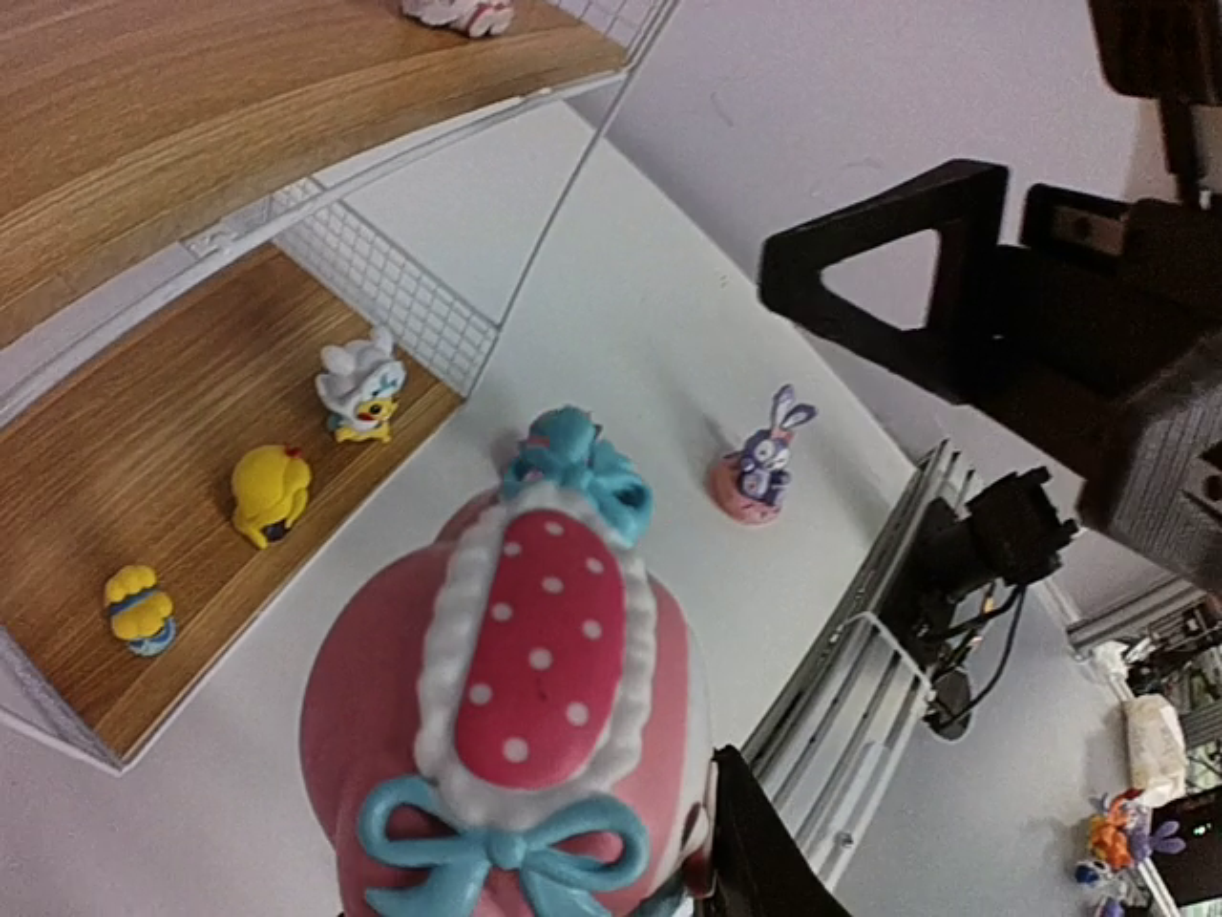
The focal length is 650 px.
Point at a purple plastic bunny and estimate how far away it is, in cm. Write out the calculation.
Pixel: (766, 453)
Endpoints: (751, 496), (793, 394)
Size in pixels = √((793 − 751)² + (496 − 394)²) = 110 px
Actual size ≈ 8.2 cm
Distance = focal length × actual size / size in pixels = 650 × 8.2 / 110 = 48.5 cm
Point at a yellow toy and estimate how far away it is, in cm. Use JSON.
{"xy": [270, 482], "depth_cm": 26.8}
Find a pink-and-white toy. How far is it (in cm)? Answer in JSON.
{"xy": [506, 746], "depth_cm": 6.0}
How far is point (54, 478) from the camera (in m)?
0.26
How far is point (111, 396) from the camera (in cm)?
29.5
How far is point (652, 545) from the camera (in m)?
0.43
